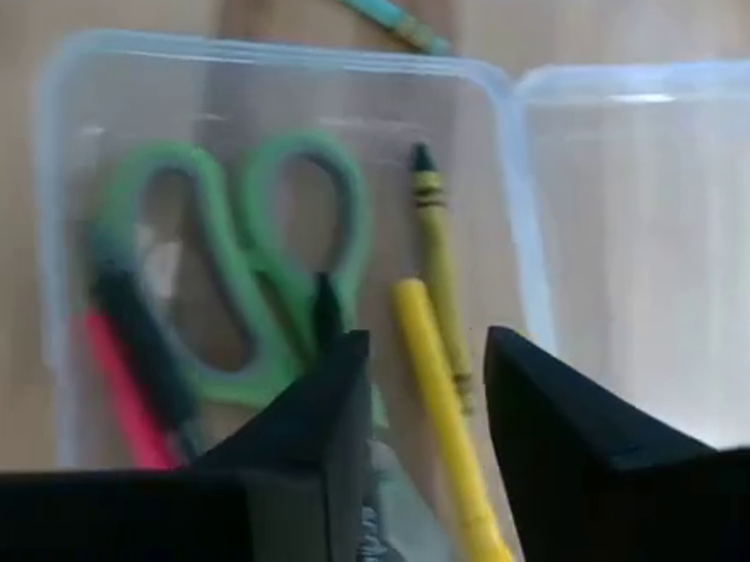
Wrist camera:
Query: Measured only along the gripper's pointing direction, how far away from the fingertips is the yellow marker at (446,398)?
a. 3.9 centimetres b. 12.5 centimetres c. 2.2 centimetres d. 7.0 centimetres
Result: a. 3.9 centimetres
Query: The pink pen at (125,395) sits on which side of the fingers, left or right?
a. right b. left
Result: b. left
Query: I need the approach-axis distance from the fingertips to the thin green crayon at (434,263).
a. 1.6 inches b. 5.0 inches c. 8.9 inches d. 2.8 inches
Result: d. 2.8 inches
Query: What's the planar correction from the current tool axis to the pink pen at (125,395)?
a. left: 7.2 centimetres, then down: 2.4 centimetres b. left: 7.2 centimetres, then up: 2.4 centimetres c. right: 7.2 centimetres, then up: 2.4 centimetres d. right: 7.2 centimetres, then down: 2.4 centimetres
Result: a. left: 7.2 centimetres, then down: 2.4 centimetres
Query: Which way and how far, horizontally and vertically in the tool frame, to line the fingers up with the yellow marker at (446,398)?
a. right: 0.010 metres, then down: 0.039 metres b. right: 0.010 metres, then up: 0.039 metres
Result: a. right: 0.010 metres, then down: 0.039 metres
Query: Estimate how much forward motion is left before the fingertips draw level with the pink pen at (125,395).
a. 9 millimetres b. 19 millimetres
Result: b. 19 millimetres
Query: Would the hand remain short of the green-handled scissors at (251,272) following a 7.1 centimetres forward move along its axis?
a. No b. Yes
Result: a. No
